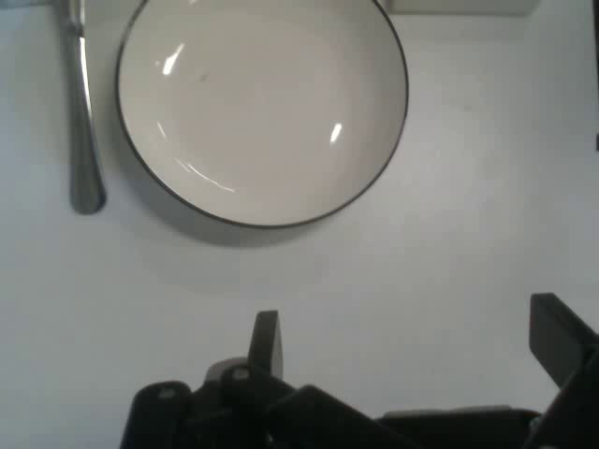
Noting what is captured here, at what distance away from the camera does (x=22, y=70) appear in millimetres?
374

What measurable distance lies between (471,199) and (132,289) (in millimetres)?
236

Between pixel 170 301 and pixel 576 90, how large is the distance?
323 mm

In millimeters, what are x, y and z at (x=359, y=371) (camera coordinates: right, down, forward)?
(39, 97, 371)

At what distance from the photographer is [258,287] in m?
0.371

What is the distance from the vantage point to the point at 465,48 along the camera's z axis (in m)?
0.411

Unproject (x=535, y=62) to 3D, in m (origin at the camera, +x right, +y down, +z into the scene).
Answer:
(0.171, -0.118, 0.415)

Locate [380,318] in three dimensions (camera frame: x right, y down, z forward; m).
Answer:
(0.054, 0.063, 0.377)

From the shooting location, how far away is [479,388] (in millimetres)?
378

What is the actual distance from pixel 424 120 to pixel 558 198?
10.9 cm

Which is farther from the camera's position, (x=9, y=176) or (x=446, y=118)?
(x=446, y=118)

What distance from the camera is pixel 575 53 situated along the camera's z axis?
0.419m

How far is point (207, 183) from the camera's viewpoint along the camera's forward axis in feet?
1.188

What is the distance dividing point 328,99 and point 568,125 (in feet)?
0.575

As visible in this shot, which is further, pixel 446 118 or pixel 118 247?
pixel 446 118

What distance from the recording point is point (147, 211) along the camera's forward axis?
0.369 metres

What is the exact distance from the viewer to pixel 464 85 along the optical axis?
407 mm

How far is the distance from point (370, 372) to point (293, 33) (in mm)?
234

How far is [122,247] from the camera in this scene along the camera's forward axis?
1.194 ft

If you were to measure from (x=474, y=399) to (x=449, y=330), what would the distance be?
0.155 ft
